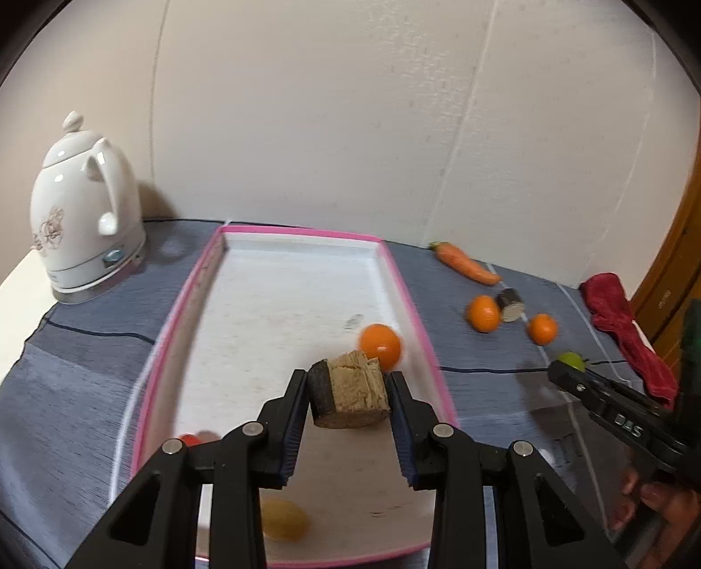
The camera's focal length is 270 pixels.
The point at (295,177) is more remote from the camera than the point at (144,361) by 0.16 metres.
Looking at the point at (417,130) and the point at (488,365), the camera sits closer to the point at (488,365).
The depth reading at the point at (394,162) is 0.31 metres.
